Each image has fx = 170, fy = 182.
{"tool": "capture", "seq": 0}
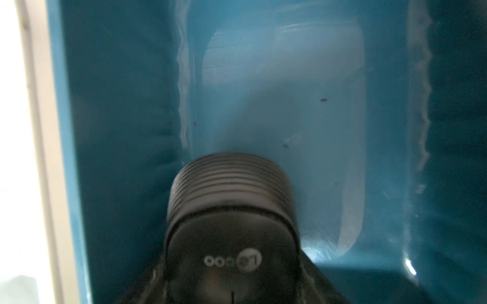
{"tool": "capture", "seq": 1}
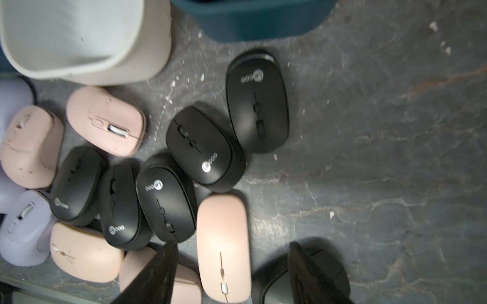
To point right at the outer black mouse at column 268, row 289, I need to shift 1.3 inches to the right and 4.0 inches down.
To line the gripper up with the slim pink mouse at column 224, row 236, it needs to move 0.5 inches to the left.
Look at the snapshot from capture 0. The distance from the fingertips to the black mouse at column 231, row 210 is 1.7 inches.
